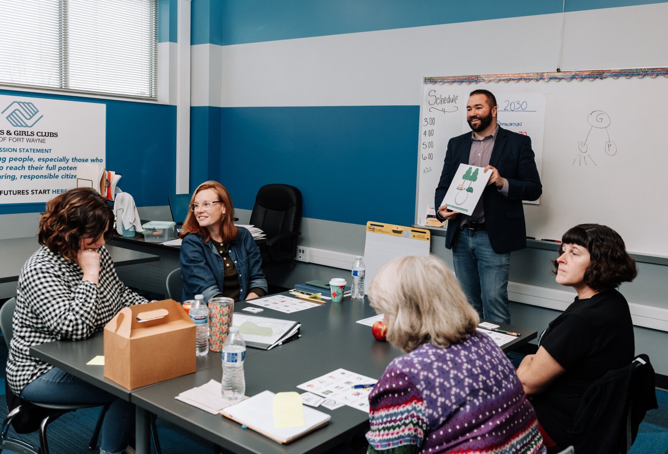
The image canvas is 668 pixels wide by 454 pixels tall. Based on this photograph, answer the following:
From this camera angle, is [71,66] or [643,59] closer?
[643,59]

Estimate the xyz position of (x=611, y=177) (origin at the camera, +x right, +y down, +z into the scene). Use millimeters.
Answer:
(1770, -313, 3707)

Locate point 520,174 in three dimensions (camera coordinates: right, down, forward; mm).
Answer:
(1191, -334, 3709)

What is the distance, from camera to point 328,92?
5113mm

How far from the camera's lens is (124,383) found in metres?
1.74

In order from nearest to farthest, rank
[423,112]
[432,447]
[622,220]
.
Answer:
[432,447]
[622,220]
[423,112]

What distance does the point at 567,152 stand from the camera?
3865mm

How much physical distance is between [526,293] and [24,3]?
4.59 m

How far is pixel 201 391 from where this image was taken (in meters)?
1.71

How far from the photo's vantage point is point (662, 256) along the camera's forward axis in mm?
3555

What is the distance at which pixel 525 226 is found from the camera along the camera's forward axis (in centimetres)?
387

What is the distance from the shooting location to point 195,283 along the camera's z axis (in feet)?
9.55

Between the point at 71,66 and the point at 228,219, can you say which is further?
the point at 71,66

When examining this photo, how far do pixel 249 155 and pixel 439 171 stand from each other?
6.91ft

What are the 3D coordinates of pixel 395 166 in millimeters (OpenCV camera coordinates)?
(502, -489, 4715)

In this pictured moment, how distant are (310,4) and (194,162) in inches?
76.9

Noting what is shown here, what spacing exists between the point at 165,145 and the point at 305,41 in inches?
69.0

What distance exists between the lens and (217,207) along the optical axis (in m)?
3.01

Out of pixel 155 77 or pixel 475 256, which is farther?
pixel 155 77

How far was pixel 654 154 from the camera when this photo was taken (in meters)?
3.55

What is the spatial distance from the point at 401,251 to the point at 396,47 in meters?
1.63

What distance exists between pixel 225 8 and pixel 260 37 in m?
0.56

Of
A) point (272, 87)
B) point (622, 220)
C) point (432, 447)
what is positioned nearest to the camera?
point (432, 447)
